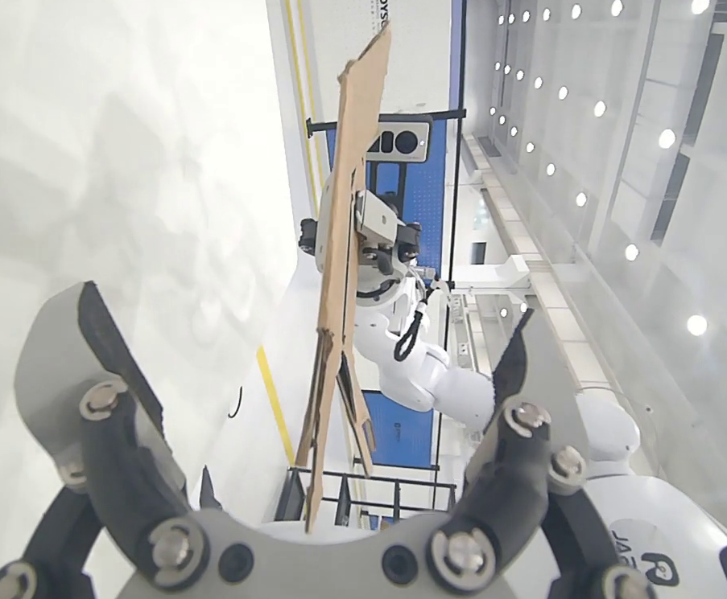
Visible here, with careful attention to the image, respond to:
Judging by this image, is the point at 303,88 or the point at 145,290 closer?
the point at 145,290

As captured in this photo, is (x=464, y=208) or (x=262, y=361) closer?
(x=262, y=361)

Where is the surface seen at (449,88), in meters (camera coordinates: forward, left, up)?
(2.750, -0.613, 1.496)

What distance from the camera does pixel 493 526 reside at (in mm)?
66

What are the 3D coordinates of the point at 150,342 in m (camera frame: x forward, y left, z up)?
(0.323, 0.189, -0.039)

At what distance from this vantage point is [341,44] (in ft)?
8.755

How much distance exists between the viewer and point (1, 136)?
181mm

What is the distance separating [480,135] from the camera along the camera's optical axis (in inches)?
285.77

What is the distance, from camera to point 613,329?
504.8 centimetres

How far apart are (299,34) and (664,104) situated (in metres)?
4.054

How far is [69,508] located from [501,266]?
6712mm

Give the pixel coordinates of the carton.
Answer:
[344, 248]

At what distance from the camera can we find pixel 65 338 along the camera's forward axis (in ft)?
0.253

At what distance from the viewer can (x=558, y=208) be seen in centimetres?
620.8

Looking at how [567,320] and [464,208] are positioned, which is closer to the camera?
[567,320]

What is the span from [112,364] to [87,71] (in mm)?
269

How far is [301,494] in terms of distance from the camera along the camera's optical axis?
2.645 m

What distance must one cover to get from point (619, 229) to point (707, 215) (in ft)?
3.628
